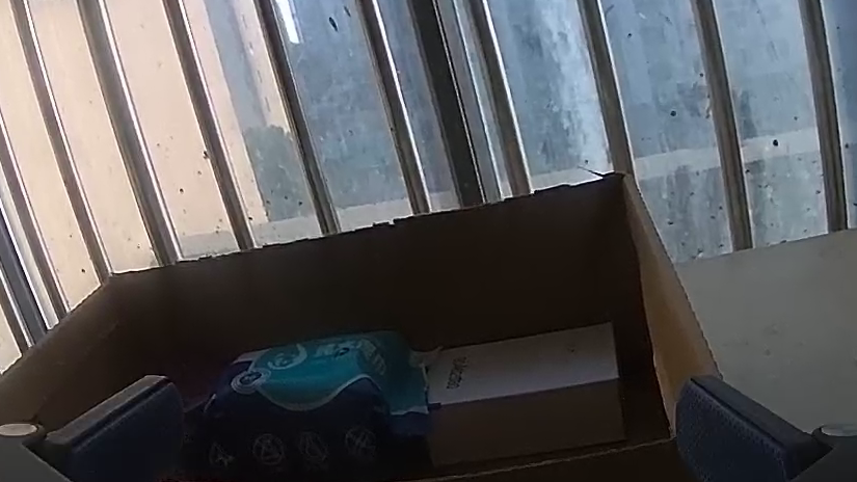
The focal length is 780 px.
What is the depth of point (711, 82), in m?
0.743
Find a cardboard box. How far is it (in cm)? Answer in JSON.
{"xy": [543, 391], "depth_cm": 32.6}
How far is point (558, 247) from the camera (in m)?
0.363
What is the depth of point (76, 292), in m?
1.045
